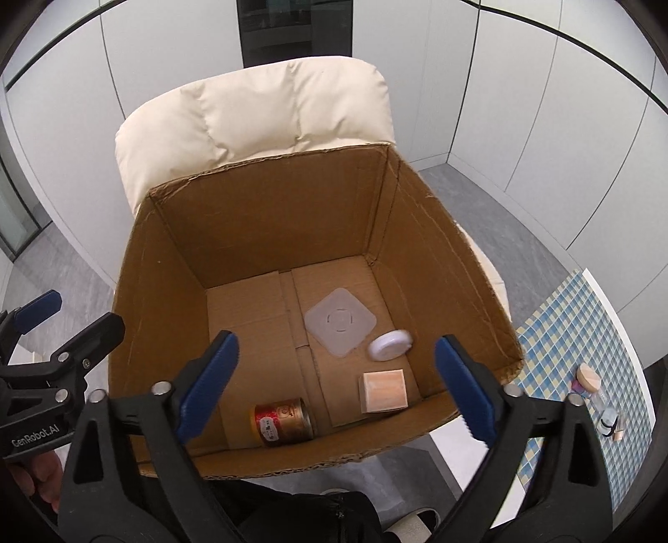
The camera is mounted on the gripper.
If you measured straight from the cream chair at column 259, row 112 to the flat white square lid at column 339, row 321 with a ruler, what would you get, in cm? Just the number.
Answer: 36.8
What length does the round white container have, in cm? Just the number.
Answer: 6.2
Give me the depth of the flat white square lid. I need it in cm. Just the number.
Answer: 35.0
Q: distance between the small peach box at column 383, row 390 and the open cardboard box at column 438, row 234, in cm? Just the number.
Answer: 19.1
